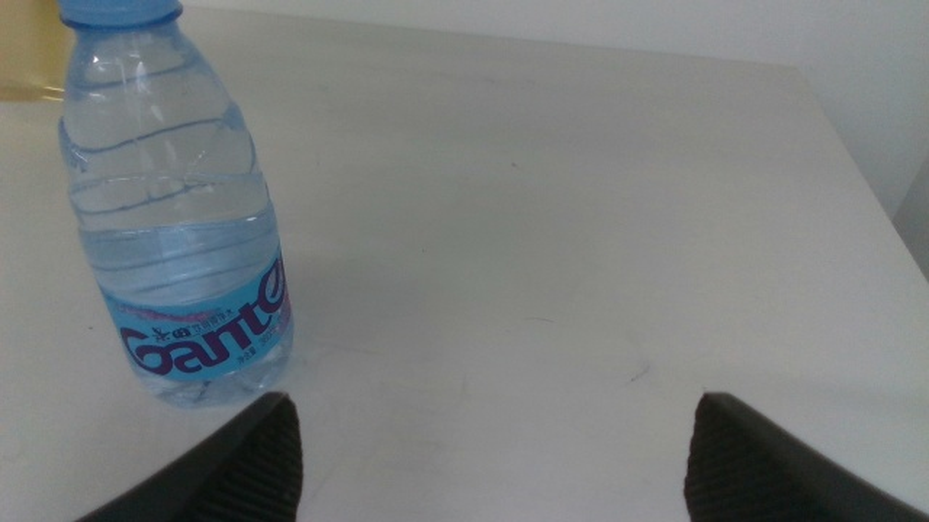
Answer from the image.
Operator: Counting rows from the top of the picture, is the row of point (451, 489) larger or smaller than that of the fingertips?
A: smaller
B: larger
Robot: B
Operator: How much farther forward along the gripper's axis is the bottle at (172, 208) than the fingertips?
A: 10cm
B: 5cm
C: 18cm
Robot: A
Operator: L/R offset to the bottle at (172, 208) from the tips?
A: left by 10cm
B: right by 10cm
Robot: A
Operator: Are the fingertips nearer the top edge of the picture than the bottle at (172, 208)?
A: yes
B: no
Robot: B
